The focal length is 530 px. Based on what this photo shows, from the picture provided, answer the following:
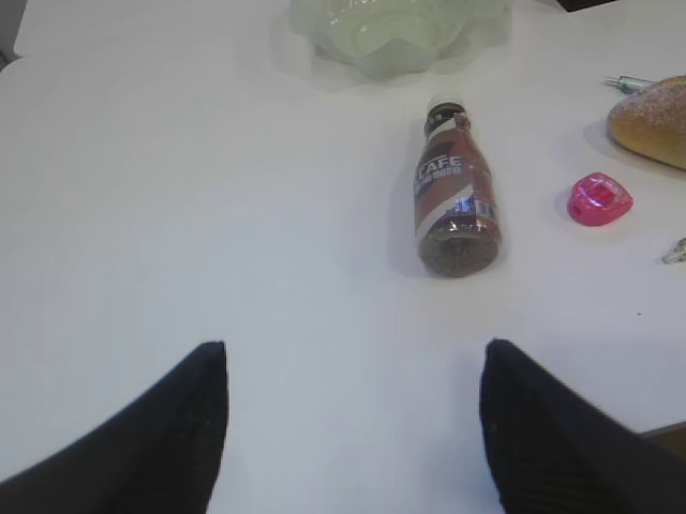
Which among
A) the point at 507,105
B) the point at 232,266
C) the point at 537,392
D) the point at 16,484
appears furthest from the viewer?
the point at 507,105

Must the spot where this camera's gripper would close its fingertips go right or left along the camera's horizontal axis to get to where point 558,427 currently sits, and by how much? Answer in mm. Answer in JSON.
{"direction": "right", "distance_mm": 31}

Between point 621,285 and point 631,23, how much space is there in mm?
316

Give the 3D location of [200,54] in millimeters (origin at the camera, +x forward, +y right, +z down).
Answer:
(601, -162, -211)

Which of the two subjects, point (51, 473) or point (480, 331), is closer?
point (51, 473)

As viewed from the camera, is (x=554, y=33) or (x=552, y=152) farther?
(x=554, y=33)

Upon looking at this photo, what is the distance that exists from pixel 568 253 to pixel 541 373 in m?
0.310

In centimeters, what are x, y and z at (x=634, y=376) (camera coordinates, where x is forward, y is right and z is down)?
(32.9, 17.9, 8.5)

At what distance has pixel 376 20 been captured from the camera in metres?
0.585

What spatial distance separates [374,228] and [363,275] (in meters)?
0.045

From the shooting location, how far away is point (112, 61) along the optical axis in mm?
616

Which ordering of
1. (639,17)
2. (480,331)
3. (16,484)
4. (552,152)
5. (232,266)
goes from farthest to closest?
(639,17) > (552,152) > (232,266) > (480,331) > (16,484)

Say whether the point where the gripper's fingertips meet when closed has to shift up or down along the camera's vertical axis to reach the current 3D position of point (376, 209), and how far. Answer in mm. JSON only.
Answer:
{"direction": "up", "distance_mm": 57}

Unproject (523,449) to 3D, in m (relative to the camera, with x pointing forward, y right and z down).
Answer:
(0.095, 0.032, 0.038)

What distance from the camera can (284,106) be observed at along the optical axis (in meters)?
0.527

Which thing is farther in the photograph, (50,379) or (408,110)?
(408,110)

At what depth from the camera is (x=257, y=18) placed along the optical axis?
0.629m

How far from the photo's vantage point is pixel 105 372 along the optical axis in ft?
1.233

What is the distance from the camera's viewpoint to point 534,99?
486 millimetres

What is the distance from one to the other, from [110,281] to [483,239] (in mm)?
291

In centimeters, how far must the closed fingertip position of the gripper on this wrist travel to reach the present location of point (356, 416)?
22.9

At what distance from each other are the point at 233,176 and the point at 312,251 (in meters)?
0.118

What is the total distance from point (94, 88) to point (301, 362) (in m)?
0.419

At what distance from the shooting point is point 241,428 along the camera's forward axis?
0.339m

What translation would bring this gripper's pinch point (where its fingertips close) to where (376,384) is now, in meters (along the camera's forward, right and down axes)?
(0.225, 0.019, 0.063)

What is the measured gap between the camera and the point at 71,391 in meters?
0.370

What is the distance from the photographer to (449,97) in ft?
1.457
